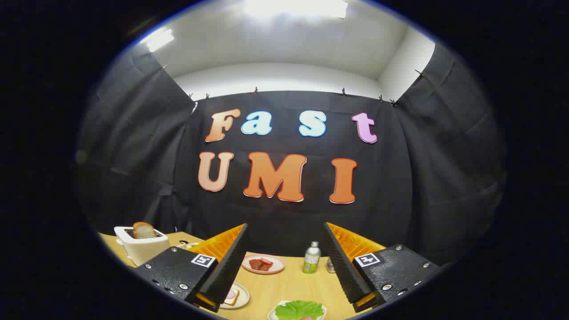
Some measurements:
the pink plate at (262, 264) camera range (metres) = 0.494
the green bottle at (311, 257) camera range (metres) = 0.456
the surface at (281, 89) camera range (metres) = 1.561
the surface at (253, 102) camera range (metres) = 1.176
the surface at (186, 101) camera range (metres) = 1.175
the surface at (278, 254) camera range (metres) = 0.718
